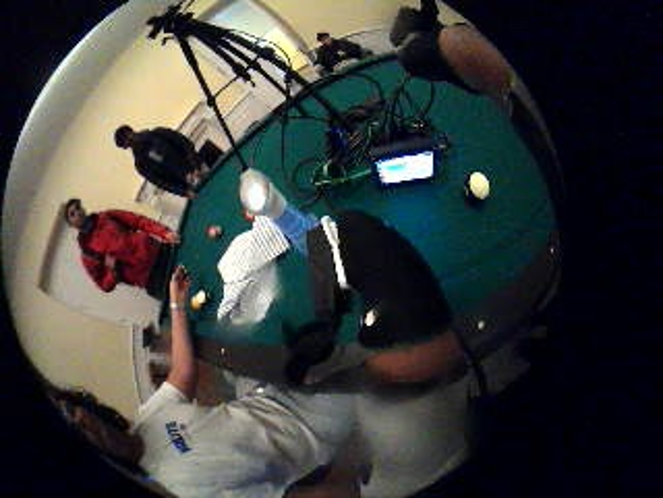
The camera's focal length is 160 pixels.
Prompt: What's the as-the-crow-flies distance from the spot at (204, 328) to the spot at (233, 279), in cm?
Response: 25.1 centimetres

Prompt: is the spot at (173, 297) behind the spot at (220, 196) depth-wise
Response: no

Prompt: How far off is the spot at (160, 231) from whoever took this picture, in cm?
Response: 99.1 centimetres

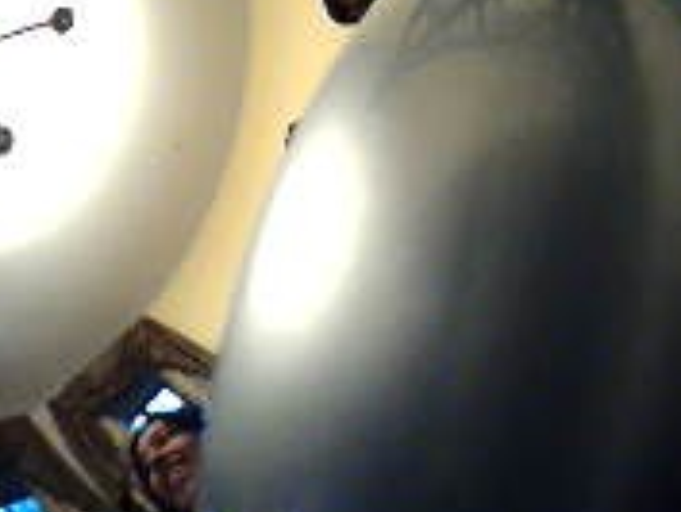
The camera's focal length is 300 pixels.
Prompt: What's the as-the-crow-flies distance from the spot at (236, 217) to the spot at (140, 363), in cm?
Response: 187.0 centimetres

Prompt: is the spot at (217, 240) behind the spot at (140, 363) depth-wise
Response: yes

Prompt: How far off is the spot at (209, 332) from whoever took this picture, in cm?
Response: 290.7 centimetres

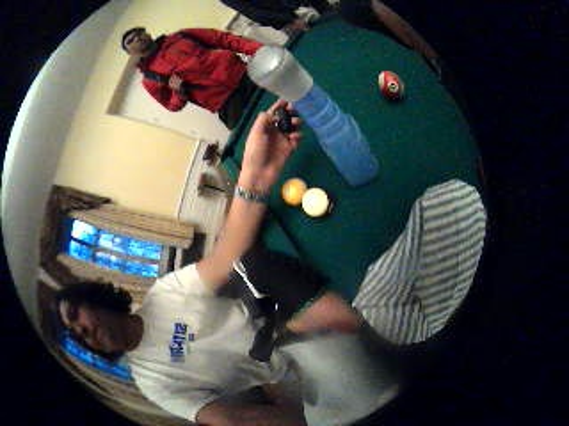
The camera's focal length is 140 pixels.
Prompt: What's the as-the-crow-flies distance from the spot at (150, 215) to the spot at (205, 164), in cm?
Response: 131.9 centimetres

Prompt: is the spot at (201, 238) behind the spot at (150, 158) depth-wise
Response: yes

Prompt: How far off is the spot at (205, 164) from whoever took this picture, in cm?
Response: 242.0 centimetres

